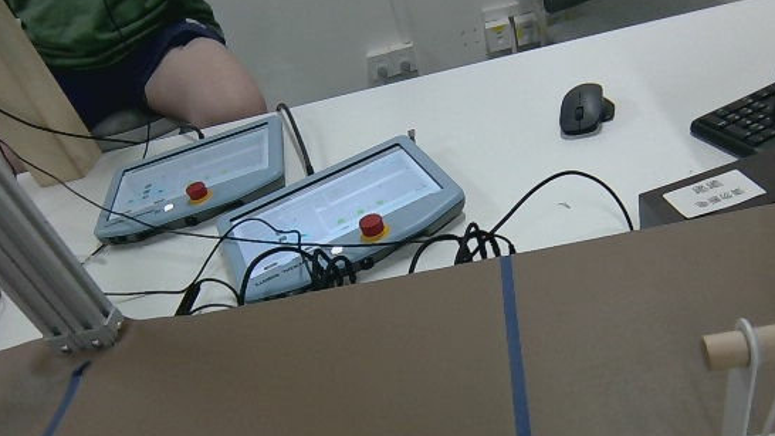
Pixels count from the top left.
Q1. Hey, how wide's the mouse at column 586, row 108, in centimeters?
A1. approx. 7.4cm

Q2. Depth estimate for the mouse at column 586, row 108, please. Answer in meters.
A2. approx. 0.894m

